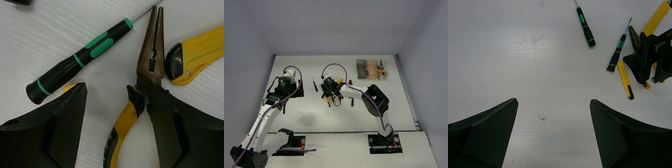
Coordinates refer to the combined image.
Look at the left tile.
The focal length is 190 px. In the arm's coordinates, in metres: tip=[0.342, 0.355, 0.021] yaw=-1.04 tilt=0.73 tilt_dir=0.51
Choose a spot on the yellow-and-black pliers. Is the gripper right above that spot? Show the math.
Yellow-and-black pliers: pixel (153, 49)
Where the gripper would land: (116, 83)
Error right in the image ≈ 0.030 m
Error up in the image ≈ 0.029 m
Image right, in the arm's axes = (cos(yaw), sin(yaw)) = (cos(-1.04), sin(-1.04)) = (0.506, -0.862)
Image up, in the arm's axes = (-sin(yaw), cos(yaw)) = (0.862, 0.506)
Move = error right * image right + error up * image up = 0.030 * (0.506, -0.862) + 0.029 * (0.862, 0.506) = (0.040, -0.011) m
New position = tip + move = (0.342, 0.355) + (0.040, -0.011) = (0.382, 0.344) m
Distance to move = sqrt(0.040^2 + (-0.011)^2) = 0.041 m
Lined up (within 0.02 m)? 0.041 >= 0.02, so no
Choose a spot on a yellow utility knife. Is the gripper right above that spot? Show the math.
Yellow utility knife: pixel (220, 42)
Where the gripper would land: (116, 83)
Error right in the image ≈ 0.081 m
Error up in the image ≈ 0.035 m
Image right, in the arm's axes = (cos(yaw), sin(yaw)) = (cos(-1.04), sin(-1.04)) = (0.506, -0.862)
Image up, in the arm's axes = (-sin(yaw), cos(yaw)) = (0.862, 0.506)
Move = error right * image right + error up * image up = 0.081 * (0.506, -0.862) + 0.035 * (0.862, 0.506) = (0.071, -0.052) m
New position = tip + move = (0.342, 0.355) + (0.071, -0.052) = (0.413, 0.303) m
Distance to move = sqrt(0.071^2 + (-0.052)^2) = 0.088 m
Lined up (within 0.02 m)? 0.088 >= 0.02, so no
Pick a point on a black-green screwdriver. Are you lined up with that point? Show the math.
Black-green screwdriver: pixel (79, 59)
Where the gripper would land: (116, 83)
Error right in the image ≈ -0.027 m
Error up in the image ≈ 0.023 m
Image right, in the arm's axes = (cos(yaw), sin(yaw)) = (cos(-1.04), sin(-1.04)) = (0.506, -0.862)
Image up, in the arm's axes = (-sin(yaw), cos(yaw)) = (0.862, 0.506)
Move = error right * image right + error up * image up = -0.027 * (0.506, -0.862) + 0.023 * (0.862, 0.506) = (0.006, 0.035) m
New position = tip + move = (0.342, 0.355) + (0.006, 0.035) = (0.348, 0.390) m
Distance to move = sqrt(0.006^2 + 0.035^2) = 0.036 m
Lined up (within 0.02 m)? 0.036 >= 0.02, so no
